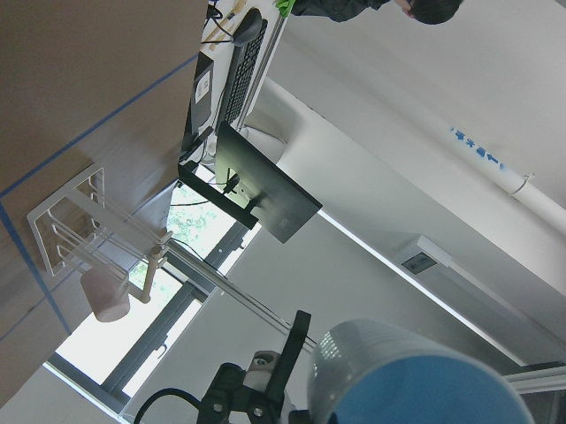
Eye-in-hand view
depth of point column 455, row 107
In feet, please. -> Roughly 8.5ft
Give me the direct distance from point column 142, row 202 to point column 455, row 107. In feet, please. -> Roughly 7.4ft
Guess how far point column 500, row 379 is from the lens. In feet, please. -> Roughly 0.6ft
